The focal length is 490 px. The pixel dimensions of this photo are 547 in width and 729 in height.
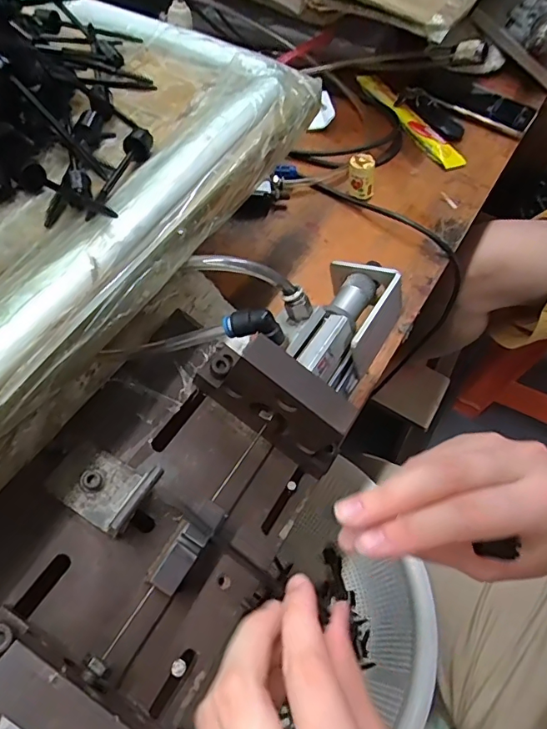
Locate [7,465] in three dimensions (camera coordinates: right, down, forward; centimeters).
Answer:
(-15.4, 5.8, 28.0)

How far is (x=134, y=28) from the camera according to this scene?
14.74 inches

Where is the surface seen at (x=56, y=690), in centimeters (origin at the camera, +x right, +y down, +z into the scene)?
(-8.1, 12.1, 18.1)

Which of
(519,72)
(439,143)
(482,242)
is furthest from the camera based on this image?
(519,72)

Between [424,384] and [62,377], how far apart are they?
0.97m

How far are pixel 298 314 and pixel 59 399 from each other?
15.8cm

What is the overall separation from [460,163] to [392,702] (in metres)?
0.57

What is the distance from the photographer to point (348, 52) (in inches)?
24.99

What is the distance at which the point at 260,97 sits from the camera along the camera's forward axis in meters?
0.33

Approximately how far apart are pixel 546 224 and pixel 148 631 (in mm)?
690

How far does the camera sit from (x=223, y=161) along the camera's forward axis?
300 mm

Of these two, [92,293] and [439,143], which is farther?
[439,143]

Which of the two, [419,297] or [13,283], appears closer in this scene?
[13,283]

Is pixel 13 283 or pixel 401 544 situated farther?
pixel 13 283

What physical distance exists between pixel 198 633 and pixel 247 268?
0.678ft

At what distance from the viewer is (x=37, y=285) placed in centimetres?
22.3

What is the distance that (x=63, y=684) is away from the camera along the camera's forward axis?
0.598 ft

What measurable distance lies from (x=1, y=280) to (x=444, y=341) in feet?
2.21

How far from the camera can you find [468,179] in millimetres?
556

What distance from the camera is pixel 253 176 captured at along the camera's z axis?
32.0cm

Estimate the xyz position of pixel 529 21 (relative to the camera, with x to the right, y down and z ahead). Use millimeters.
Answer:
(353, -472, 669)

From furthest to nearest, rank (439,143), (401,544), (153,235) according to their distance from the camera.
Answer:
1. (439,143)
2. (153,235)
3. (401,544)

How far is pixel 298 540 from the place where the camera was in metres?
0.59
